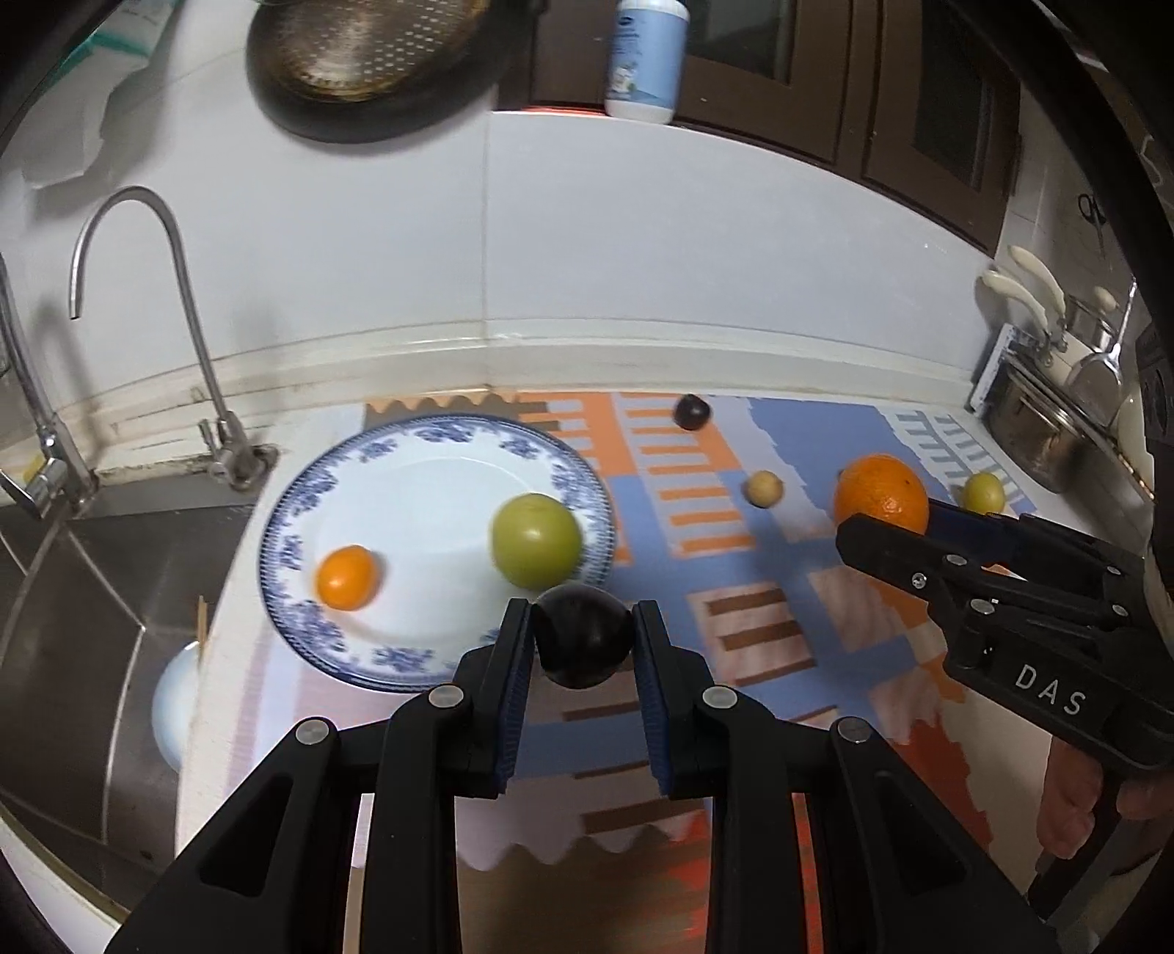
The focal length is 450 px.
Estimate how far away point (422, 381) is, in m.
0.37
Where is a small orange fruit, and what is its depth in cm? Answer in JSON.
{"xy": [347, 578], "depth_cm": 20.2}
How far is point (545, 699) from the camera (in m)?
0.19
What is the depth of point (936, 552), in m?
0.10
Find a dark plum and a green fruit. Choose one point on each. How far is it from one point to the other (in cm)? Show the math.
Dark plum: at (584, 635), depth ≈ 10.4 cm
Green fruit: at (536, 542), depth ≈ 21.1 cm
Offset in the image plane ≈ 2.5 cm
Depth offset = 21.1 − 10.4 = 10.7 cm
Distance = √(offset in the image plane² + depth offset²) = √(2.5² + 10.7²) = 11.0 cm
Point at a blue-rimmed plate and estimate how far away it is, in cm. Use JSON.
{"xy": [294, 529], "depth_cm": 24.0}
